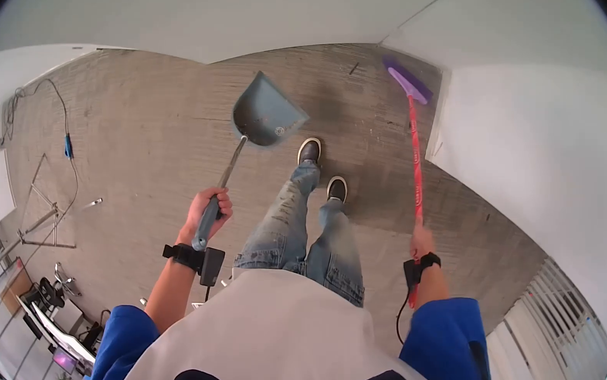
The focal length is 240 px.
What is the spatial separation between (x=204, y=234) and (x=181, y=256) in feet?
0.226

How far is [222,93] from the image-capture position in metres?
1.125

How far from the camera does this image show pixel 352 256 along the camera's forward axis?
24.55 inches

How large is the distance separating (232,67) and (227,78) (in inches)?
2.51

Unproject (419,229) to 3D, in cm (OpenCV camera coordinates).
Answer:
(30.3, 9.6, 55.9)

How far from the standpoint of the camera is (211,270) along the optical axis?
0.376 meters

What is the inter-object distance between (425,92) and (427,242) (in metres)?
0.937

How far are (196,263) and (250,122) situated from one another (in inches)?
27.42

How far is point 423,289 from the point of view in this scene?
16.29 inches

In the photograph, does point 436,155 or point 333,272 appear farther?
point 436,155

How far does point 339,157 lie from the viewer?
4.084 feet

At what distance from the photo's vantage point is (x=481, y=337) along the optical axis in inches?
7.78

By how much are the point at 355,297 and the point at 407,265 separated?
14.8cm

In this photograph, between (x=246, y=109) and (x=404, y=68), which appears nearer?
(x=246, y=109)

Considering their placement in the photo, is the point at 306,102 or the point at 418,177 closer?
the point at 418,177

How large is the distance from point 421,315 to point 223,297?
0.269m

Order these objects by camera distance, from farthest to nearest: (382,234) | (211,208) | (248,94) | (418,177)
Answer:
(382,234) → (248,94) → (418,177) → (211,208)

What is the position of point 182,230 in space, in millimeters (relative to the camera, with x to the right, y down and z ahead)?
(-216, 69, 383)

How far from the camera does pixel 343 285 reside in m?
0.500

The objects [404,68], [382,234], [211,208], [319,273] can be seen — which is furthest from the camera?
[382,234]

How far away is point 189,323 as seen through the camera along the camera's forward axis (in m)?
0.204

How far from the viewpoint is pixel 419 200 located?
0.641 meters

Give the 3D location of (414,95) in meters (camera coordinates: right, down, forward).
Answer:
(0.534, -0.469, 0.998)
